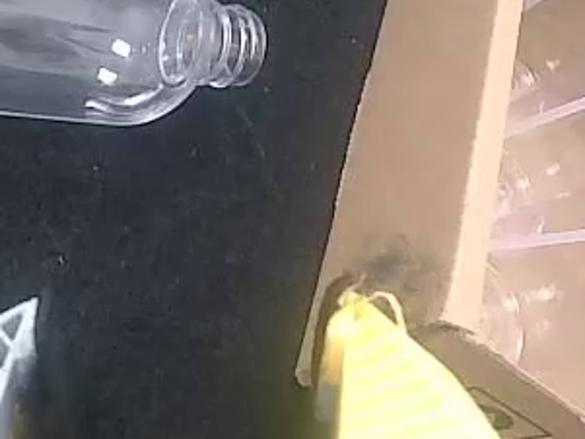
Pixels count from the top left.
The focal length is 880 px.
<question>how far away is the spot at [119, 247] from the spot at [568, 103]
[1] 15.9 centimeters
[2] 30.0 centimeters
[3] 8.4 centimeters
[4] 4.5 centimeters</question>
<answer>[1]</answer>
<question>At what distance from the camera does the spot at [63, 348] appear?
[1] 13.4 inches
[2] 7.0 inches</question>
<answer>[2]</answer>
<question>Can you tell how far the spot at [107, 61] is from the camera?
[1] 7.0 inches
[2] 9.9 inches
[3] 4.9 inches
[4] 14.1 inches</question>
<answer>[1]</answer>
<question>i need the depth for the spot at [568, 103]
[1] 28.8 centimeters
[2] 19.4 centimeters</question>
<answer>[1]</answer>
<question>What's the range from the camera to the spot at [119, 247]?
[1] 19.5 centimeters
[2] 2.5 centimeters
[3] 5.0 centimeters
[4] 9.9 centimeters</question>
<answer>[1]</answer>
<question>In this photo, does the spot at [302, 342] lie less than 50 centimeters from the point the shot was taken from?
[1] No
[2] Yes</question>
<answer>[2]</answer>
